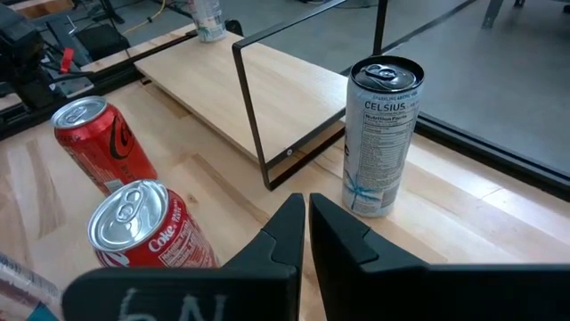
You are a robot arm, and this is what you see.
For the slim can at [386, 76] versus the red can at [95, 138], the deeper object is the red can.
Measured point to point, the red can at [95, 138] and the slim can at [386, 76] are 28 cm apart.
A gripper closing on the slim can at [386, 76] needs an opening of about 5 cm.
